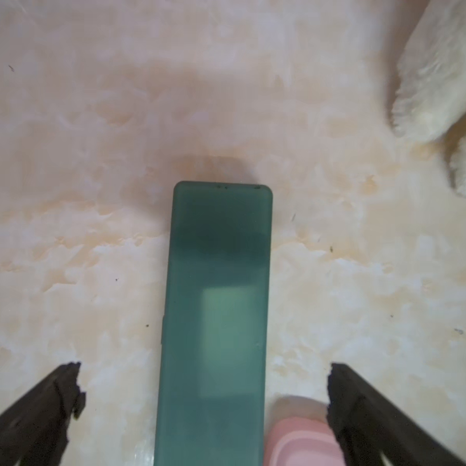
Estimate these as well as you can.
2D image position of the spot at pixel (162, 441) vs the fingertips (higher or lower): lower
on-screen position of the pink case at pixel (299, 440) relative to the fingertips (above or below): below
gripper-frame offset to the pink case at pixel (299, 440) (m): 0.064 right; 0.101 down; 0.031 forward
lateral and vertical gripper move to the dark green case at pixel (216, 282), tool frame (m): 0.011 right; 0.020 down
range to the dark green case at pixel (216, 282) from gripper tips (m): 0.082
